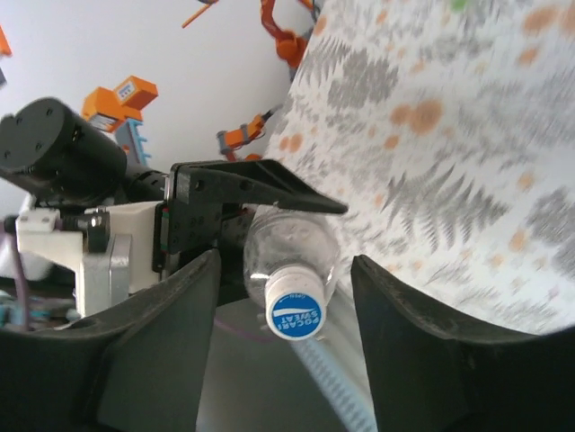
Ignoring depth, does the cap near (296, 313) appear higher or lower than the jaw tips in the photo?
lower
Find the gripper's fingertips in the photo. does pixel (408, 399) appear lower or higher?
lower
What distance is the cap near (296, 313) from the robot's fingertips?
0.035 meters
